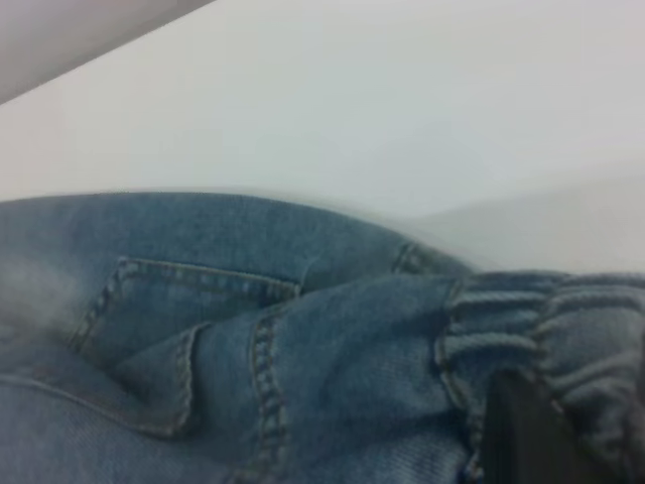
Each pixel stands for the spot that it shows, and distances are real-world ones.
distance between the spot at pixel column 586, row 439 and the spot at pixel column 55, row 23:
16.9 in
the spot at pixel column 642, row 191 depth from viewpoint:
7.3 in
the spot at pixel column 15, row 83-the spot at pixel column 606, row 454 closer to camera:
The spot at pixel column 606, row 454
the spot at pixel column 55, row 23 z-depth:
16.7 in
the spot at pixel column 514, row 441 observed depth:
3.8 in
depth reading for the spot at pixel column 633, row 428:
4.0 in
